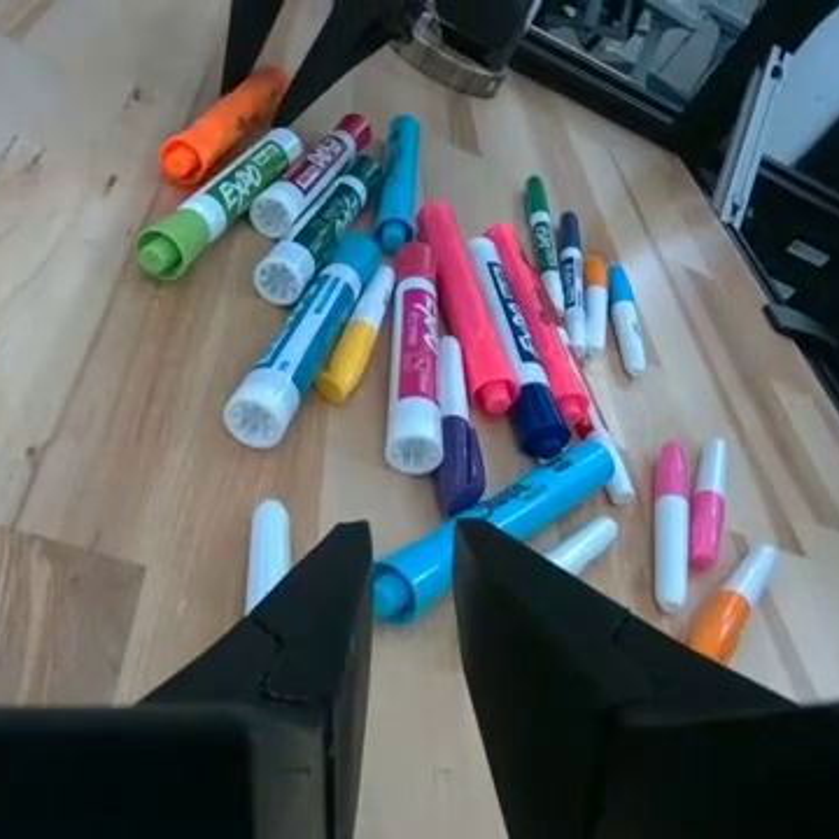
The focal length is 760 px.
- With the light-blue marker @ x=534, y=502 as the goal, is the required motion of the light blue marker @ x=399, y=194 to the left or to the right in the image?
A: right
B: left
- A
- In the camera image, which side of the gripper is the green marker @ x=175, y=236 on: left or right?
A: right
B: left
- B
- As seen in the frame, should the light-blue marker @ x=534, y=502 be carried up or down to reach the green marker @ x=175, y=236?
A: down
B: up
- B
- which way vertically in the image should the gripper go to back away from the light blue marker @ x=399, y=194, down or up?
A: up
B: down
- B
